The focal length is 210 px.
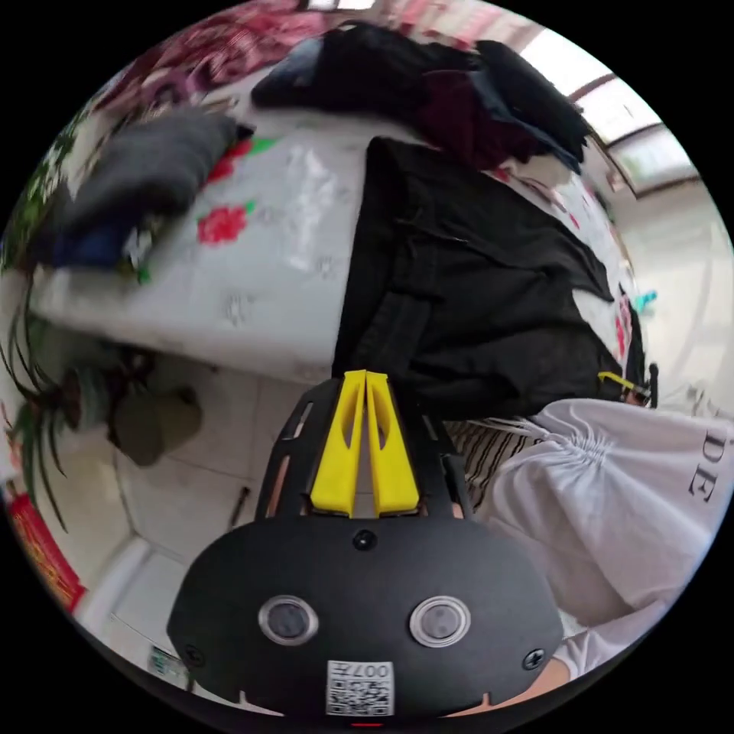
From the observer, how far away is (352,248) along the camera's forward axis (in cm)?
26.2

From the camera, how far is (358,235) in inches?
10.47

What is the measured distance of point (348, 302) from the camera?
0.26 metres

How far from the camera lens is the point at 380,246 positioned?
0.890 ft

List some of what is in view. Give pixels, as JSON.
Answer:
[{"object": "grey folded garment", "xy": [145, 176]}, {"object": "black long pants", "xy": [466, 290]}, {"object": "potted plant", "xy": [69, 397]}, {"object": "bed", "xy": [267, 252]}]

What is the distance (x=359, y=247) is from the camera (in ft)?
0.88

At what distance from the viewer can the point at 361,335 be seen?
261 millimetres

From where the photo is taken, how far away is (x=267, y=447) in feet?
2.93

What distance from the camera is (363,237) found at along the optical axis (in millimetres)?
268
